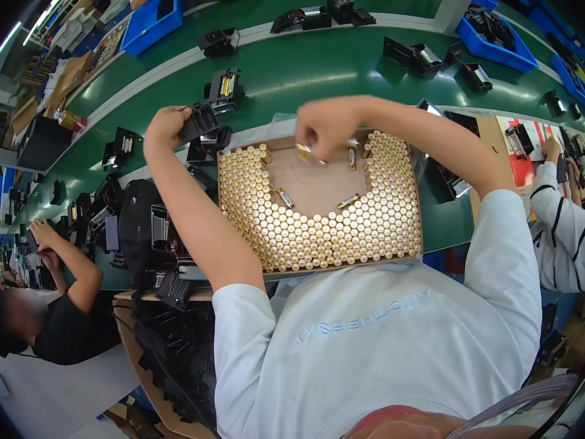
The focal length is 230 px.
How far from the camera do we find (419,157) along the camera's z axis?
399 mm

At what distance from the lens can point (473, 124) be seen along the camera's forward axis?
1.229 ft

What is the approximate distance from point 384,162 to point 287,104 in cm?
28.5

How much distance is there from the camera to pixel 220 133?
453mm

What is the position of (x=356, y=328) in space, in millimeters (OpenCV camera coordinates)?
(75, 127, 234)

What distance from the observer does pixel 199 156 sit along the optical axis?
470mm

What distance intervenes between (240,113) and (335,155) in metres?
0.272

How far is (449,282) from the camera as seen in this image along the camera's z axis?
9.60 inches

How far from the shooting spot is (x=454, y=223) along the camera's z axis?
0.405 meters

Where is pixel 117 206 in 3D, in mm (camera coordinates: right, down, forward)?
(-495, -41, 492)

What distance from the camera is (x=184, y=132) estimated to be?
0.396m

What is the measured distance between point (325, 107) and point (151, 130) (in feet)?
0.932

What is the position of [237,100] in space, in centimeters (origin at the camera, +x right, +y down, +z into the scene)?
(-13.2, -28.7, 47.3)

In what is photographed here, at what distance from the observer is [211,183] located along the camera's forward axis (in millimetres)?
467

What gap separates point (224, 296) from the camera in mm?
279

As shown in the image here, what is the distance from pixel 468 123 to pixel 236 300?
1.994ft
